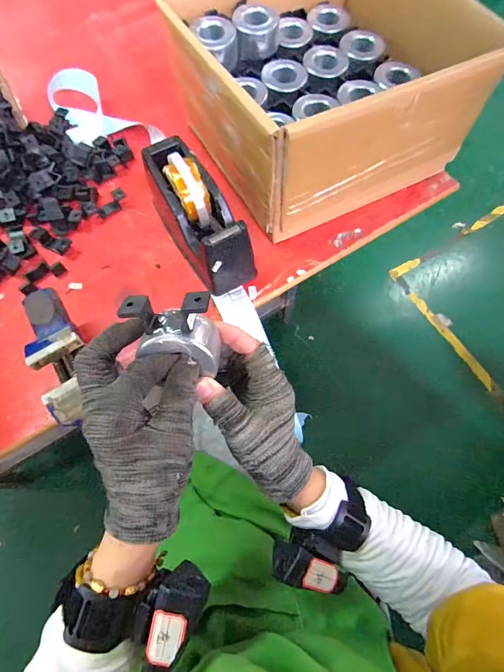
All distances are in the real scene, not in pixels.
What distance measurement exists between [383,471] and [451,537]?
1.014ft

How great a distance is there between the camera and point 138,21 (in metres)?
0.77

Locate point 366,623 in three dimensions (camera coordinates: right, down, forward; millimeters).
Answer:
(119, 298, 367)

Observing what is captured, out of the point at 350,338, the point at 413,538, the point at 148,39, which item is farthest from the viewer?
the point at 350,338

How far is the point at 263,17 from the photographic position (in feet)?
1.53

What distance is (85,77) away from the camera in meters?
0.60

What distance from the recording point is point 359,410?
4.993 feet

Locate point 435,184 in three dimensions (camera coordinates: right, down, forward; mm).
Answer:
(281, -232, 544)

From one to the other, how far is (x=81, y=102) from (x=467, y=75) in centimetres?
61.3

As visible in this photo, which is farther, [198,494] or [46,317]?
[198,494]

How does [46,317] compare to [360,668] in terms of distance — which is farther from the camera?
[46,317]

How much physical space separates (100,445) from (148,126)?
59.3 cm

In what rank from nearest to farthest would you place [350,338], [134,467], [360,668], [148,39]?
[134,467] < [360,668] < [148,39] < [350,338]

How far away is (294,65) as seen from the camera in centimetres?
47.4

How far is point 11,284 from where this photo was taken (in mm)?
491

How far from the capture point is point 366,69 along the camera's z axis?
1.563 feet

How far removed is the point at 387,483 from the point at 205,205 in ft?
4.30

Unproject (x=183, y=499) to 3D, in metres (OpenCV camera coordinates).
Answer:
(-0.096, 0.230, 0.499)

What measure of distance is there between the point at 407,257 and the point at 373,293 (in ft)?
0.61

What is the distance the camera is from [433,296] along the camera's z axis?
1.38 m

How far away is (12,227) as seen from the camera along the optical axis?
50.5 centimetres

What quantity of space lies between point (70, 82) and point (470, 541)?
1492mm

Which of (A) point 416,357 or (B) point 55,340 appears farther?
(A) point 416,357
